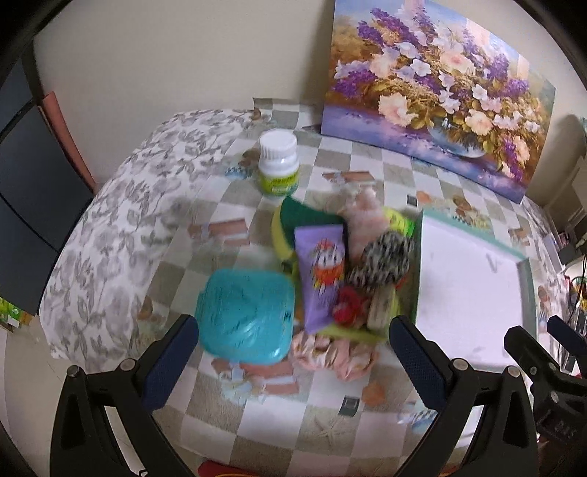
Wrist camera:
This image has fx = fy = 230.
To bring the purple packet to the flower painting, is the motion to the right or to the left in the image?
right
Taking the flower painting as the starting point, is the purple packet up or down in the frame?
down
